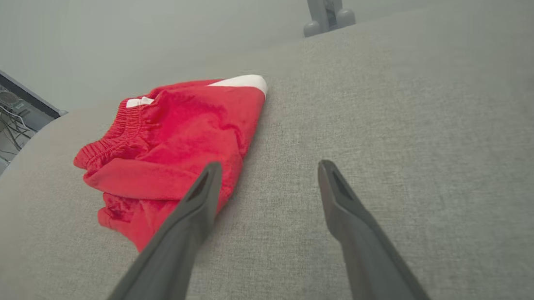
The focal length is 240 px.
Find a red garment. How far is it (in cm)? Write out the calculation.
Location: (184, 130)
Edge pixels: (102, 191), (260, 109)
Size in pixels = √((260 - 102)² + (191 - 109)²) = 178 px
True size ≈ 14.8 cm
Depth = focal length · true size / size in pixels = 240 · 14.8 / 178 = 20.0 cm
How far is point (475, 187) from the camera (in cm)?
12.7
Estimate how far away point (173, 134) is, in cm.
22.3
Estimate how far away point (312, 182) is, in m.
0.167
